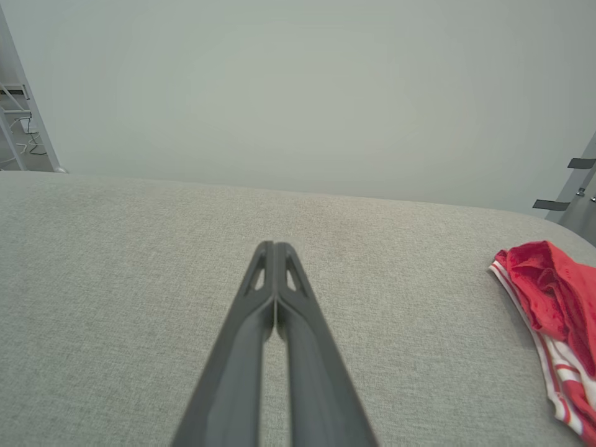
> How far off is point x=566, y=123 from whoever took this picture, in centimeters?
I'd say 57.1 centimetres.
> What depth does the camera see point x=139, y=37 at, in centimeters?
Somewhere near 56.5 centimetres.
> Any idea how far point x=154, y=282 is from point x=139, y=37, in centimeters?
I'd say 54.0 centimetres.
